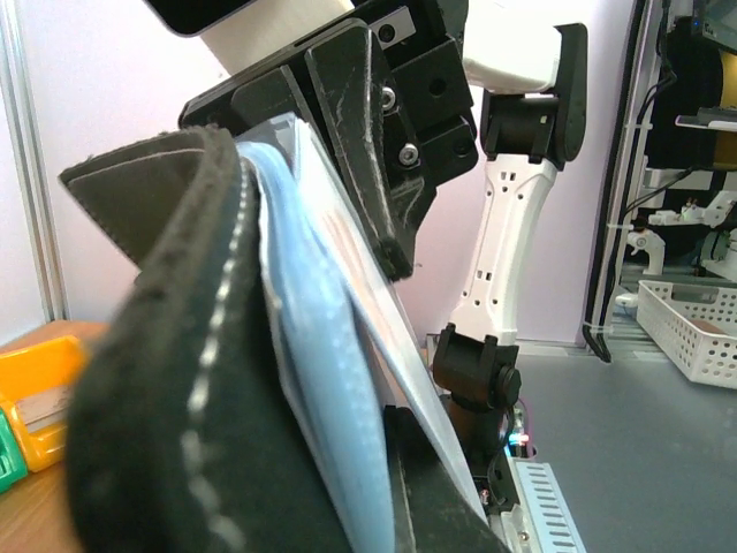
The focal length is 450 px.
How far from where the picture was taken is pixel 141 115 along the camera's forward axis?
0.760 m

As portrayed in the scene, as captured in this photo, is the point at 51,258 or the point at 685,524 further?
the point at 51,258

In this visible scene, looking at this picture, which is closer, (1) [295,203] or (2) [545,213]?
(1) [295,203]

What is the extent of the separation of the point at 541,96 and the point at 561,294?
0.447 m

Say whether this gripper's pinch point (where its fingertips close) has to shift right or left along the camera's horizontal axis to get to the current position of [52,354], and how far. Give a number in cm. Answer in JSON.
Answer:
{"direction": "left", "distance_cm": 41.6}

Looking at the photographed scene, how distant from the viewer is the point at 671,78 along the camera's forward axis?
61.2cm

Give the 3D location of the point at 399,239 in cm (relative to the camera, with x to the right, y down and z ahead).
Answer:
(0.8, -0.8, 10.4)

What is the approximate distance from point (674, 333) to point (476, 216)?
37.8 cm

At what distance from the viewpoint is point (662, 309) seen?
787 millimetres

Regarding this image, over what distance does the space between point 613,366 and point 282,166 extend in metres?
0.796

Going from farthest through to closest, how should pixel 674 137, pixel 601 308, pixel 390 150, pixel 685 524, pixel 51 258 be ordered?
pixel 51 258, pixel 601 308, pixel 674 137, pixel 685 524, pixel 390 150

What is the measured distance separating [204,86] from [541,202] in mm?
576

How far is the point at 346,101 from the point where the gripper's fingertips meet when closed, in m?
0.085

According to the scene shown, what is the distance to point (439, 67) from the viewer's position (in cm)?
16.1

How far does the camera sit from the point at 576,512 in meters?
0.442

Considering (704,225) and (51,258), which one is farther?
(704,225)

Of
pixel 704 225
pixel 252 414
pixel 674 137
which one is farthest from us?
pixel 704 225

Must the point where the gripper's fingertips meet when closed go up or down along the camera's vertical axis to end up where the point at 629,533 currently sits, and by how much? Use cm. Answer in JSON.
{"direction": "down", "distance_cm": 21.0}

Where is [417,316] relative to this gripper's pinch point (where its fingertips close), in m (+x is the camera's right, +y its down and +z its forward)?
(0.095, 0.044, 0.725)

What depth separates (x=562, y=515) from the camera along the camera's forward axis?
0.435 metres

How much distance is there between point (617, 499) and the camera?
458 mm

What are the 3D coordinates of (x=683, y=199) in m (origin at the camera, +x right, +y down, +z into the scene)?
(0.807, -0.186, 1.130)

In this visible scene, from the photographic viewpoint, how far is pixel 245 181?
0.206ft

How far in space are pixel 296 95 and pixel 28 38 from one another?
0.877 m

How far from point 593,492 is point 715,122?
1.548ft

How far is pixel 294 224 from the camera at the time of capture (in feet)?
0.207

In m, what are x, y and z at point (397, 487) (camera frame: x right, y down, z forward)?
(0.005, 0.031, 0.064)
